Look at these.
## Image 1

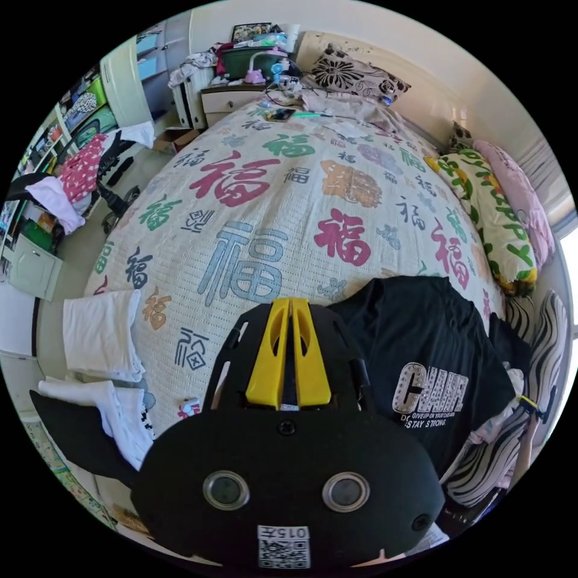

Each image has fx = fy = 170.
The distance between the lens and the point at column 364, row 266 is 36.4 cm.
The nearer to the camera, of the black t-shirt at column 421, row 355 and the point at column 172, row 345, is the point at column 172, row 345.
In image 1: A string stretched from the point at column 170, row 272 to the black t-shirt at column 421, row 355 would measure 59.3 cm.
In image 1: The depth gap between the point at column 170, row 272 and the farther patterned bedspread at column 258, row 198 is 6.2 cm.
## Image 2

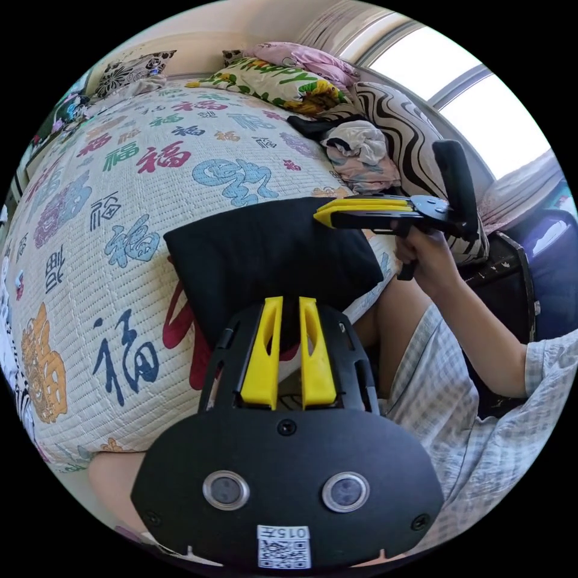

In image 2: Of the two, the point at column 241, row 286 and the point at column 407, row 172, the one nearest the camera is the point at column 241, row 286.
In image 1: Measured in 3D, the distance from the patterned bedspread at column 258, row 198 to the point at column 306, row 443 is 43.1 cm.
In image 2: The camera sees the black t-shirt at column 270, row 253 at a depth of 22.2 cm.
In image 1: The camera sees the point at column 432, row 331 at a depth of 32.9 cm.
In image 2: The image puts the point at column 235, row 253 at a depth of 21.0 cm.
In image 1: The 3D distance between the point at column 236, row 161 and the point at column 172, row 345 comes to 52.3 cm.
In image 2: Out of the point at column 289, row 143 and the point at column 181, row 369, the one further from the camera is the point at column 289, row 143.
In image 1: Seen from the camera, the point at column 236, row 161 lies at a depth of 40.3 cm.
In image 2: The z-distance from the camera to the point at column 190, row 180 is 24.7 cm.
